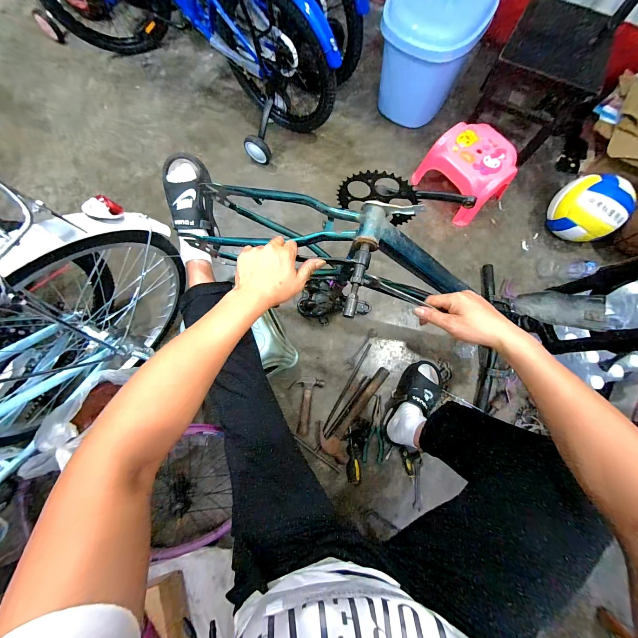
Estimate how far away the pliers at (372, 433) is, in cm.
85.9
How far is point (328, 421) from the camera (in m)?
0.882
